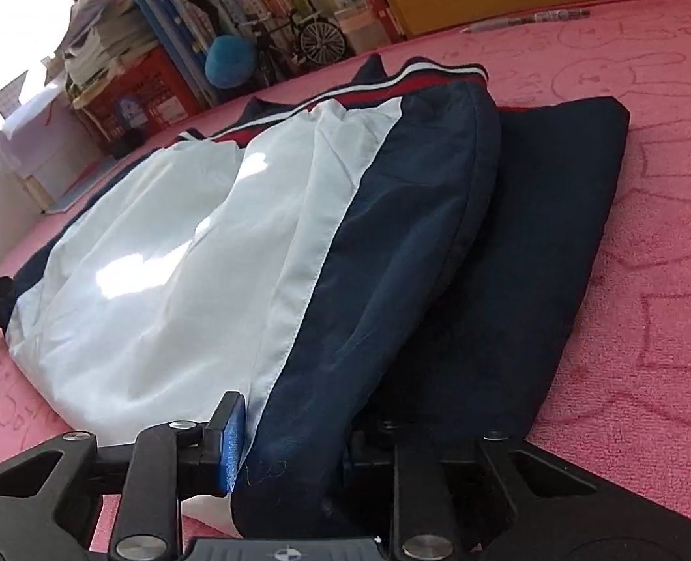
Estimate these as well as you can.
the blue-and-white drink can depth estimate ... Not in frame
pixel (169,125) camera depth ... 77.6cm
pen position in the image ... (525,19)
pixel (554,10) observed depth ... 37.5cm
